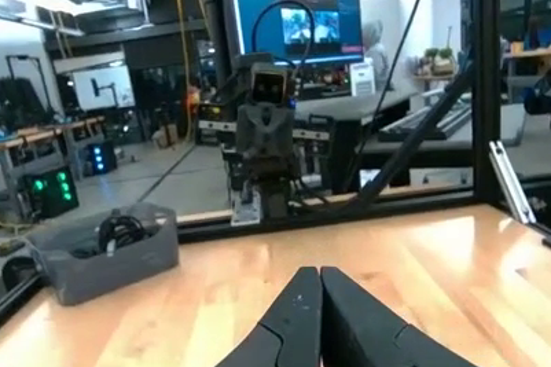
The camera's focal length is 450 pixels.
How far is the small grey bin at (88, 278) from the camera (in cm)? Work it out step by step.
Actual size ≈ 18.3 cm
Edges: (43, 271), (176, 233)
Size in pixels = √((176 - 43)² + (271 - 233)²) = 138 px
Distance from the camera = focal length × actual size / size in pixels = 450 × 18.3 / 138 = 59.7 cm
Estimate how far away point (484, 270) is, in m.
0.53
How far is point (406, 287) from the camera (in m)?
0.51
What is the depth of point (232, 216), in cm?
80.5
